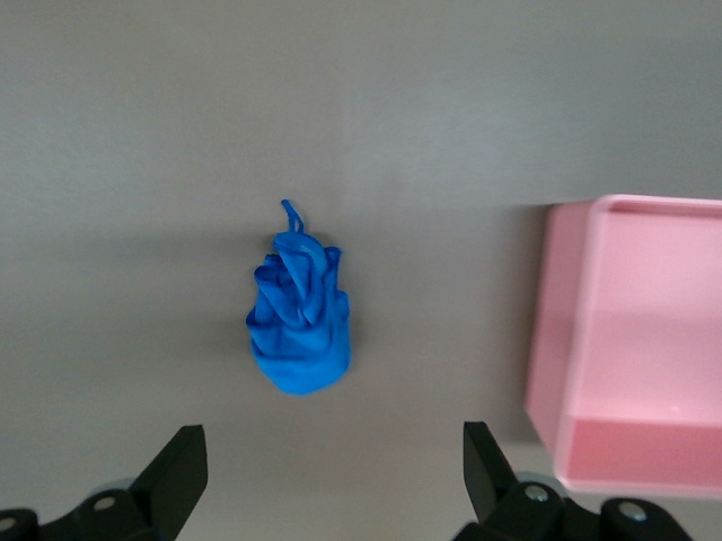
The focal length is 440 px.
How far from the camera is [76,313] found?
0.430 meters

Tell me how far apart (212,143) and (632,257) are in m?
0.408

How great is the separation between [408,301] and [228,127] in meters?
0.233

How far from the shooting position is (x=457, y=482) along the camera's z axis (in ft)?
1.507

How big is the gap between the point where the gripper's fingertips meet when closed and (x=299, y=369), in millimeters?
246

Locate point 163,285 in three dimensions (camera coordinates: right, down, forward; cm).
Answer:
(-19.6, 1.3, 42.4)

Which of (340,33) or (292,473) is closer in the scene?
(340,33)

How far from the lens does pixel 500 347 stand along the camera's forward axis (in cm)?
43.1

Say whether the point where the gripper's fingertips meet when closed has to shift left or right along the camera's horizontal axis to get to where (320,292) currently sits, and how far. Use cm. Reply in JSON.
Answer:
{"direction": "left", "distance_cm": 2.6}

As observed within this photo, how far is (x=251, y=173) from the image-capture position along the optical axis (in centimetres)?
40.3

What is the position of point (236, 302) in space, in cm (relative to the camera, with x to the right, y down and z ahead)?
(-12.4, 3.0, 42.6)

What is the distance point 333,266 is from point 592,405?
30.1cm

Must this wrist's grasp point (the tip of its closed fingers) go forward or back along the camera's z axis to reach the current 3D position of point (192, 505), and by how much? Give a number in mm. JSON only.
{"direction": "back", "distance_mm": 29}

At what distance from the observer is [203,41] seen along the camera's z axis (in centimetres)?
38.3

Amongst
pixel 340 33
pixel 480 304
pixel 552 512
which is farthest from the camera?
pixel 480 304

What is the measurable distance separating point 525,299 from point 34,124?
0.487m

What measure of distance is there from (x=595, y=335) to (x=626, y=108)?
21.3 centimetres

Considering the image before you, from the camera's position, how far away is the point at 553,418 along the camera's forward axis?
374 mm

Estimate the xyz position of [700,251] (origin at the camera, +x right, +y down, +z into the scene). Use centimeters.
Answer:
(31.9, -1.9, 41.0)

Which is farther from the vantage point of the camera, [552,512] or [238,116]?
[238,116]

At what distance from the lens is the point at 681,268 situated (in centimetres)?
41.3

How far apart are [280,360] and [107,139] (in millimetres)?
259

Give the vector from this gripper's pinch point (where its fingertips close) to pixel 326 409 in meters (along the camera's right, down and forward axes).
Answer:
(-0.027, 0.081, 0.282)

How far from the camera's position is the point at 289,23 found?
1.245 feet

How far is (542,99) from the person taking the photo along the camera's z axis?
38.9cm

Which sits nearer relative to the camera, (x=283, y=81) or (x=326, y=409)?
(x=283, y=81)

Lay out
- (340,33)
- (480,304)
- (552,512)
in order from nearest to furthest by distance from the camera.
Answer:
(552,512), (340,33), (480,304)
